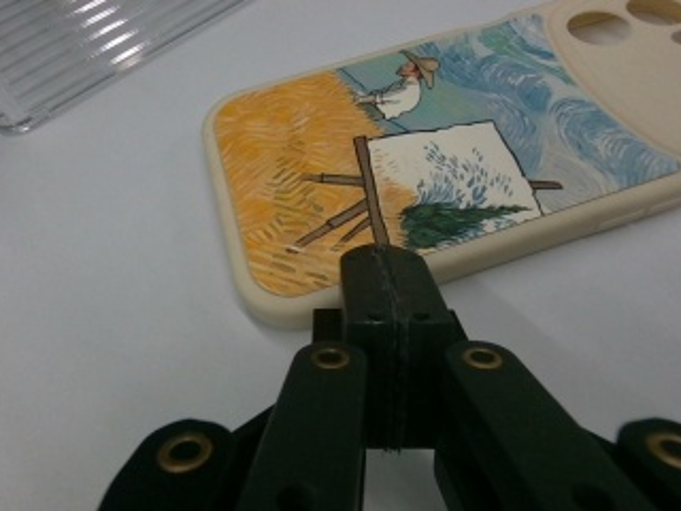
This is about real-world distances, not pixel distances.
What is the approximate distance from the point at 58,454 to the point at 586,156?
0.151 metres

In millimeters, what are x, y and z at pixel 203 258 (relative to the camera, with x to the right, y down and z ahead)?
(-39, 1, 131)

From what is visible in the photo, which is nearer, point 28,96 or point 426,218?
point 426,218

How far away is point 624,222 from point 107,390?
140mm

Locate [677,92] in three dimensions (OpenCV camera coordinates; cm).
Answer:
(9.6, -4.6, 13.1)

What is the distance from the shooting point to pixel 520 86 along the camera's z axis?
0.136 m

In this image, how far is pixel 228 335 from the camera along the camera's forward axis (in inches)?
4.69

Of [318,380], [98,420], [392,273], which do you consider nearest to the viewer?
[318,380]

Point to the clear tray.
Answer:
(47, 54)

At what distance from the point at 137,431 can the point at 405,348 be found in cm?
7.4

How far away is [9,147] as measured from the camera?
15.9 centimetres

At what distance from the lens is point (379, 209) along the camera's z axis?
107 mm

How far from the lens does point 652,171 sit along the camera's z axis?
0.119 meters

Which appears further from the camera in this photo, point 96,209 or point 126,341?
point 96,209

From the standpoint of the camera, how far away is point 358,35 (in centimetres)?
17.4

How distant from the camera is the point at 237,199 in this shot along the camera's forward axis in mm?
126

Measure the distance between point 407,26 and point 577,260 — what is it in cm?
10.9

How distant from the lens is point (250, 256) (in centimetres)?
11.8
